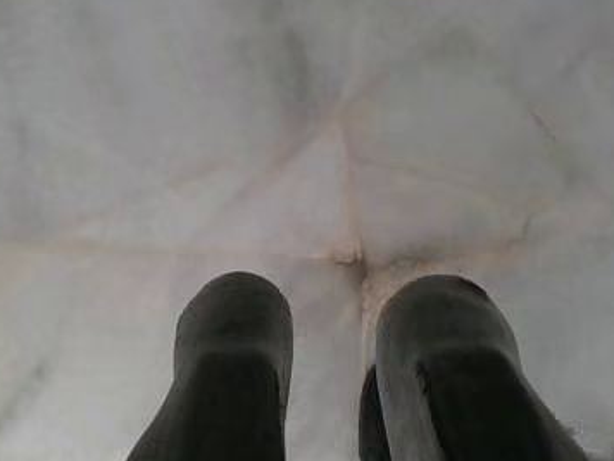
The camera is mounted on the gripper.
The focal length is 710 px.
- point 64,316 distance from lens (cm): 63
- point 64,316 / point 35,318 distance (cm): 3
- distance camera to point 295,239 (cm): 63
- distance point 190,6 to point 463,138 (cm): 28
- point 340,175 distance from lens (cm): 64
